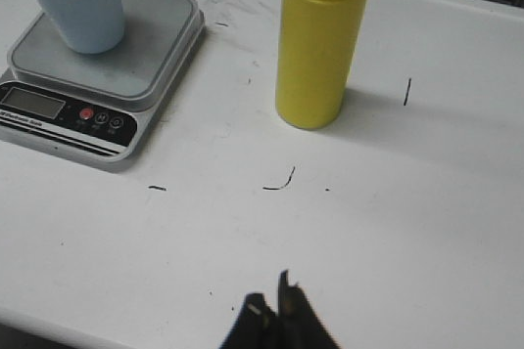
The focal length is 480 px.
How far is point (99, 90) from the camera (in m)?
0.42
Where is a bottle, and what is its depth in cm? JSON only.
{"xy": [323, 4], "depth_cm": 33.1}
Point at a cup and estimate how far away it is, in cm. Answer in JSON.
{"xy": [81, 2], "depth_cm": 38.1}
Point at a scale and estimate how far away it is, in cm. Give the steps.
Location: (86, 109)
Opposite edges: (26, 30), (163, 104)
Apparent span = sqrt((163 - 26)^2 + (104 - 30)^2) = 156 px
Physical span: about 14.8 cm
Distance from the camera = focal length * physical span / apparent span = 480 * 14.8 / 156 = 45.5 cm
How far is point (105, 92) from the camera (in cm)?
42.4
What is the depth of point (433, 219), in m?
0.41
